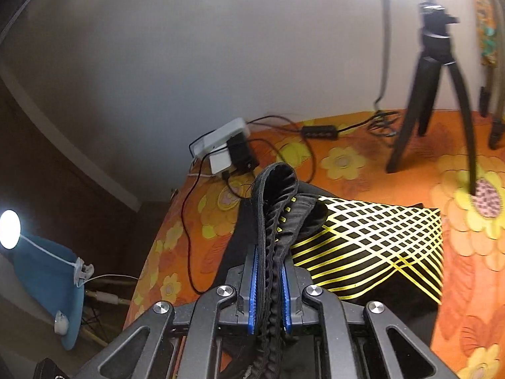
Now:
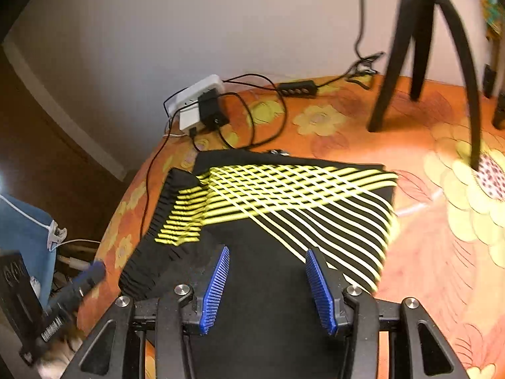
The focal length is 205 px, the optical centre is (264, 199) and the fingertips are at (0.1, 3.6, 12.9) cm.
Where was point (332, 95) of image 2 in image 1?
[351, 136]
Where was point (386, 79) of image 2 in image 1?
[400, 131]
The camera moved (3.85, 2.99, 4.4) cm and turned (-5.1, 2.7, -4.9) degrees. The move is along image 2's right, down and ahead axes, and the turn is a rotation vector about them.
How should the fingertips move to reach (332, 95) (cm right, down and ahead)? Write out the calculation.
Match in image 1: (351, 136)
Lens distortion: too large to triangulate
Estimated depth ≈ 24.7 cm
Right of the camera ≈ 9.4 cm
Down from the camera ≈ -14.4 cm
Offset = (right, down, depth) - fingertips = (9.4, -14.4, 24.7) - (0.1, 3.6, 12.9) = (9.3, -18.0, 11.8) cm
Between the fingers? no
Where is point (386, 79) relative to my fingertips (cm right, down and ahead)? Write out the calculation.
Match in image 1: (400, 131)
Lens distortion: too large to triangulate
Estimated depth ≈ 13.3 cm
Right of the camera ≈ 10.6 cm
Down from the camera ≈ -10.5 cm
Offset = (right, down, depth) - fingertips = (10.6, -10.5, 13.3) - (0.1, 3.6, 12.9) = (10.5, -14.1, 0.4) cm
Between the fingers? no
